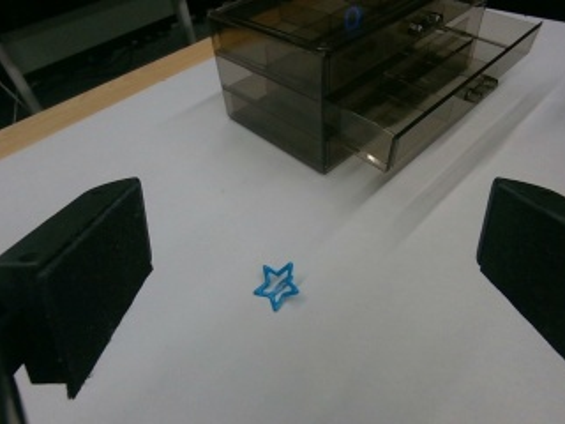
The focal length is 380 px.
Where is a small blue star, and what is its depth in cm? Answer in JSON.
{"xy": [278, 285], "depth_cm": 25.5}
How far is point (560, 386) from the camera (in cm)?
19.9
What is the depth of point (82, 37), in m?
1.618
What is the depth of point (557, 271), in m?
0.075
